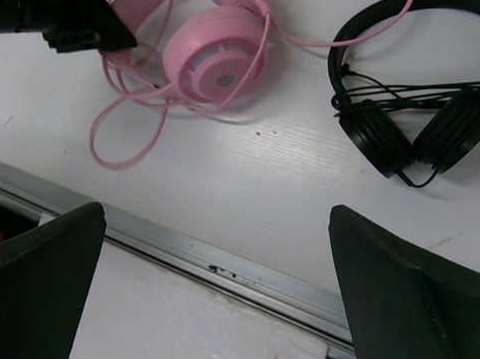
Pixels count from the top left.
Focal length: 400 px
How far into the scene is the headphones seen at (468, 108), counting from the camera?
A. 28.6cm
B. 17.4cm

A.

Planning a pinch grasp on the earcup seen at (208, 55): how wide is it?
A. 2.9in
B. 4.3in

A.

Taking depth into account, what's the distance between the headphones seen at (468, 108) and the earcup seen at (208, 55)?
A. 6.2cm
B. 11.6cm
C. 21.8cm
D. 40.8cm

C.

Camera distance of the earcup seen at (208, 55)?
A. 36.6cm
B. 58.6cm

A.

